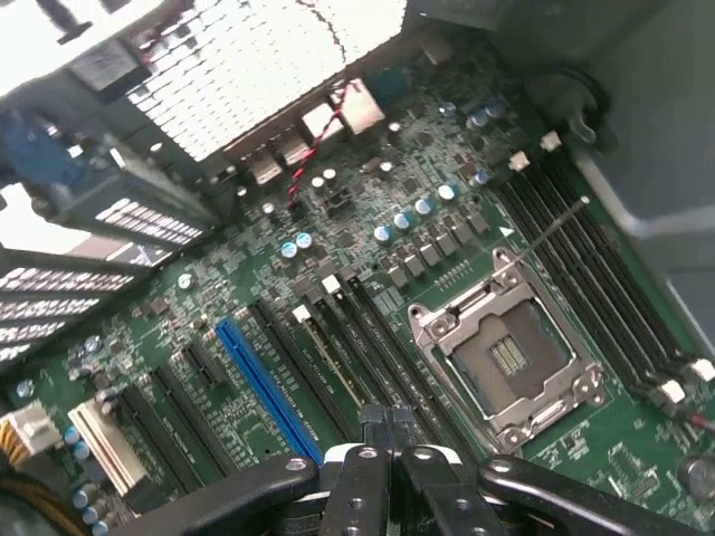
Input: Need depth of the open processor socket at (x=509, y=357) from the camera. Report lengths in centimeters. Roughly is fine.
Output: 24 cm
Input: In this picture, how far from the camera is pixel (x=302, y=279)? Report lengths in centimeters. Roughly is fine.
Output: 23 cm
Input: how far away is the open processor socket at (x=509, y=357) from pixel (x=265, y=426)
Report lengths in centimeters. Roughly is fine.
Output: 14 cm
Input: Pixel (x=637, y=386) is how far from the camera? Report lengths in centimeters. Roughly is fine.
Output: 23 cm
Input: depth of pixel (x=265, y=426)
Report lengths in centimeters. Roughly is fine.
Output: 23 cm
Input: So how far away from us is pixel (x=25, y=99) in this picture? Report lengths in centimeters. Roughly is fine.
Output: 11 cm
